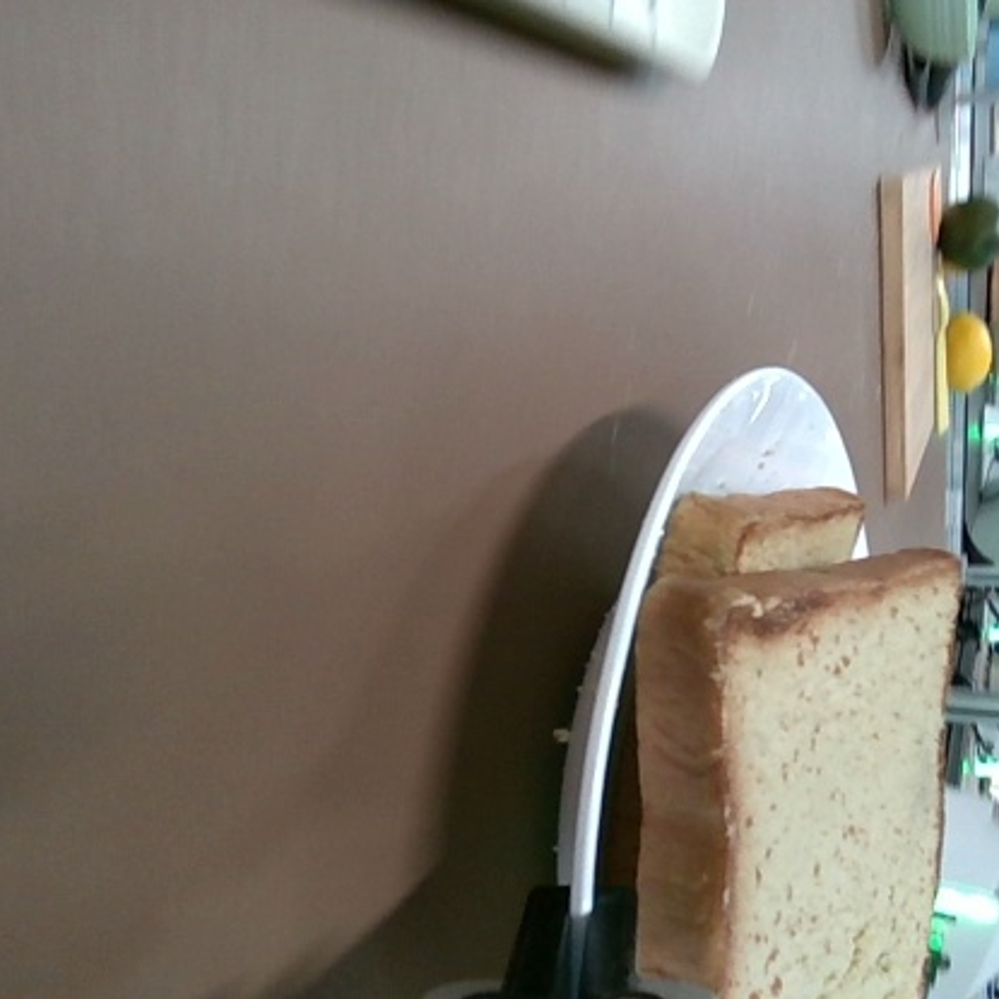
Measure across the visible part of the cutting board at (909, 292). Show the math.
Physical size ≈ 24.2 cm
Edges: (909, 174), (909, 489)
Size in pixels = 489 − 174 = 315 px
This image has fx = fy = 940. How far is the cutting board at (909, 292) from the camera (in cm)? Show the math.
Distance from the camera = focal length × physical size ÷ size in pixels = 940 × 24.2 ÷ 315 = 72.2 cm
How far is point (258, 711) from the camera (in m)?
0.13
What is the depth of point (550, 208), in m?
0.20
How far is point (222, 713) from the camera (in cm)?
12.0
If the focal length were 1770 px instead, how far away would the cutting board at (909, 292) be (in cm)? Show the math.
Distance from the camera = focal length × physical size ÷ size in pixels = 1770 × 24.2 ÷ 315 = 136.0 cm
